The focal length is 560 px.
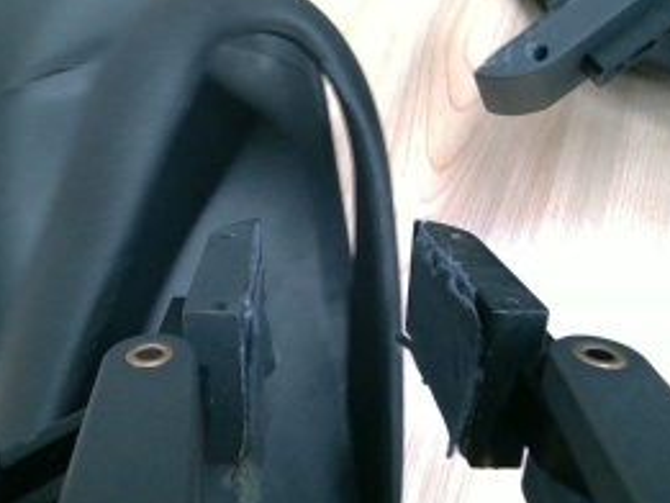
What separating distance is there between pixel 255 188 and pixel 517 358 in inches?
3.86

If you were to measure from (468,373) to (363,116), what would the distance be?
2.45 inches

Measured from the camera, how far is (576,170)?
23.3cm

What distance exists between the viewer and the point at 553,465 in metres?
0.07

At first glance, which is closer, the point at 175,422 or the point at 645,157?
the point at 175,422

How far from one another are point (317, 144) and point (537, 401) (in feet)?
0.35

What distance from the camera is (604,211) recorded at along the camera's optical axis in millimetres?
231

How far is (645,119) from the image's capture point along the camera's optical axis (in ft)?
0.84

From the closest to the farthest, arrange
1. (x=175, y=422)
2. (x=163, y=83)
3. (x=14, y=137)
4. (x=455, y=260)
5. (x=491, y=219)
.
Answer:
(x=175, y=422) → (x=455, y=260) → (x=163, y=83) → (x=14, y=137) → (x=491, y=219)

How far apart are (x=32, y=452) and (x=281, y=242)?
3.73 inches

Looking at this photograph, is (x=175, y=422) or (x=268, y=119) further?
(x=268, y=119)

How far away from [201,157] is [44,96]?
0.05m

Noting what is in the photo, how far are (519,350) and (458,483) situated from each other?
0.375 feet

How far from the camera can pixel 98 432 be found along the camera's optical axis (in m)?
0.06

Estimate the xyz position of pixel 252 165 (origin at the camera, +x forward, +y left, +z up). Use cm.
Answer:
(15.8, 2.4, 2.4)

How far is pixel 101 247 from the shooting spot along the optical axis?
10.7cm

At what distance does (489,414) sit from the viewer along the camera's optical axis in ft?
0.26

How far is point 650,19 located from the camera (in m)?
0.12

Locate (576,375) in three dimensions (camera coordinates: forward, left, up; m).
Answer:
(0.070, -0.029, -0.015)

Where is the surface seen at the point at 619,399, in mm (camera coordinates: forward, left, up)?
(67, -32, -17)

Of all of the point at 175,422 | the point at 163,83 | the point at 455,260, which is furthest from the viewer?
the point at 163,83

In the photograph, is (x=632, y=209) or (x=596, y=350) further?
(x=632, y=209)

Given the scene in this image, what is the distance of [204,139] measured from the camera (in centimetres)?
15.1
